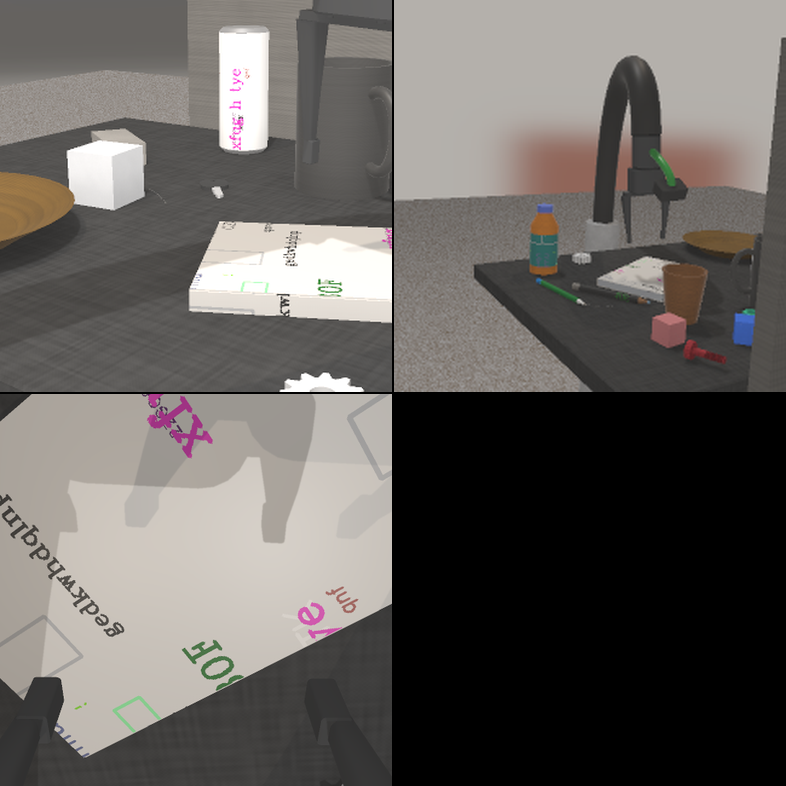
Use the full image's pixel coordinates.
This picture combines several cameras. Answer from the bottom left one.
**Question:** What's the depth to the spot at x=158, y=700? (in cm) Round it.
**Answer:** ~20 centimetres

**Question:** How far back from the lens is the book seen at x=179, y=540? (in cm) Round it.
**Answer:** ~17 centimetres

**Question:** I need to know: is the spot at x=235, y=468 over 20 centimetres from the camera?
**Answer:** no

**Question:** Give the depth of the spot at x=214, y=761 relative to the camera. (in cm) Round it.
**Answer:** ~24 centimetres

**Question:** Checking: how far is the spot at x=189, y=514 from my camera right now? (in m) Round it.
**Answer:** ~0.16 metres

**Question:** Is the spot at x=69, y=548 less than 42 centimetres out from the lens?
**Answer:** yes

